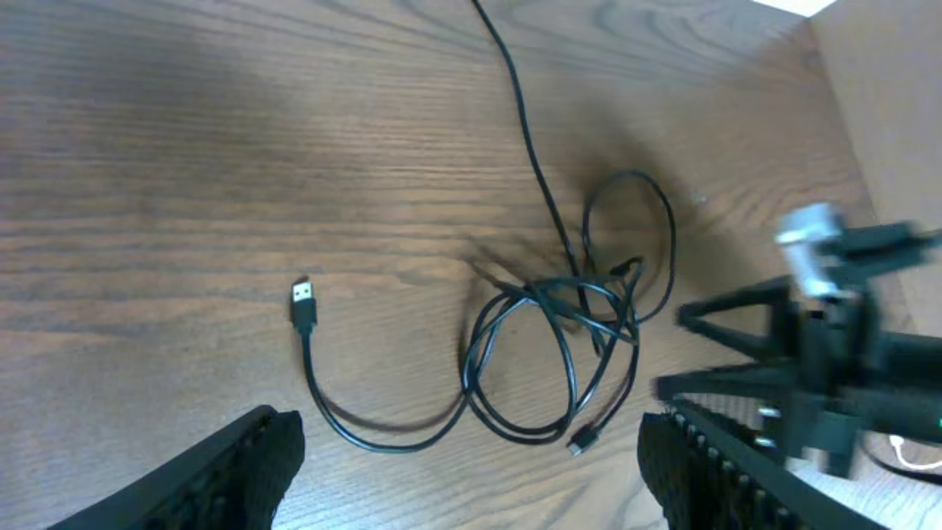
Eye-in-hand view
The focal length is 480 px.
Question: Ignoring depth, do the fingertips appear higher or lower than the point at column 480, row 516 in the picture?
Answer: Higher.

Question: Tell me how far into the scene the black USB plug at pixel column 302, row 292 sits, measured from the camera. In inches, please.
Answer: 11.9 inches.

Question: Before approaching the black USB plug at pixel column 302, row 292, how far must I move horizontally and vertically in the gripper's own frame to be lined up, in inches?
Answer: Left 4.3 inches and down 3.0 inches.

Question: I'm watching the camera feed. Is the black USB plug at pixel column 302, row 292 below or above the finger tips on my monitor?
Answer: Above.

